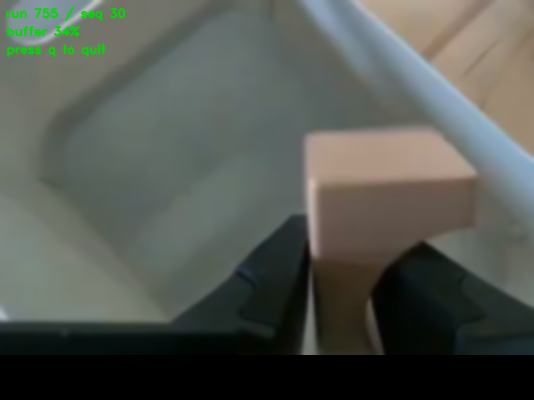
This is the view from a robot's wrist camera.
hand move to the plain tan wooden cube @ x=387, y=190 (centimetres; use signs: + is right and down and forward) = [+0.5, -2.4, -2.6]
